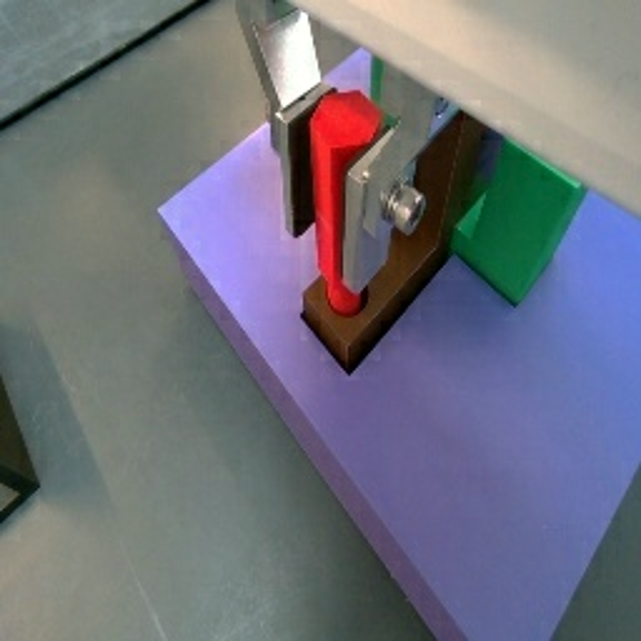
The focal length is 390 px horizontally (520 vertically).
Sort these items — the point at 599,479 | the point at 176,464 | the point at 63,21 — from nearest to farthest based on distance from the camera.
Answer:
the point at 599,479, the point at 176,464, the point at 63,21

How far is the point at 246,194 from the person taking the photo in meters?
0.223

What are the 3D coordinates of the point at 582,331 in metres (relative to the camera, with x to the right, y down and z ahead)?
(0.121, 0.004, 0.174)

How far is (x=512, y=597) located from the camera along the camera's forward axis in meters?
0.135

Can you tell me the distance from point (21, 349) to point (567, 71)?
0.306m

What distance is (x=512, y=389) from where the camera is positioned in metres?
0.165

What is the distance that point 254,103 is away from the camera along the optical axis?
344 millimetres

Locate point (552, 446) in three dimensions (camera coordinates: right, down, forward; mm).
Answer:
(95, 38, 154)

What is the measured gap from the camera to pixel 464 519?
0.146 m

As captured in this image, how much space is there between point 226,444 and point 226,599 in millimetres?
59

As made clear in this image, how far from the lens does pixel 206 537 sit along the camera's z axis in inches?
7.91

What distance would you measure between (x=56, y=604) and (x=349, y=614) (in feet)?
0.475

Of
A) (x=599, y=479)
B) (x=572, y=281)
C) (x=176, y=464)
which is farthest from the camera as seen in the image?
(x=176, y=464)

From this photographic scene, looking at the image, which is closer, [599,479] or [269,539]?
[599,479]

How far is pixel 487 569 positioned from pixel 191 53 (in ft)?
1.321

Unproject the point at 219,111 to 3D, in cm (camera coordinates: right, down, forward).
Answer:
(-8.3, -13.8, 34.2)

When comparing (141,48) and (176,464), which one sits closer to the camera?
(176,464)

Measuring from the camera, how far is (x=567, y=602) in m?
0.133

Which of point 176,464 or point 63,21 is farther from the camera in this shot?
point 63,21

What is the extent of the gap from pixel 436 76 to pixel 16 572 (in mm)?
254

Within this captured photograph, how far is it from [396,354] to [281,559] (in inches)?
3.80

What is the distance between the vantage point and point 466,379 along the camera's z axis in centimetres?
16.9

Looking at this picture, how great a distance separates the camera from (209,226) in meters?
0.214
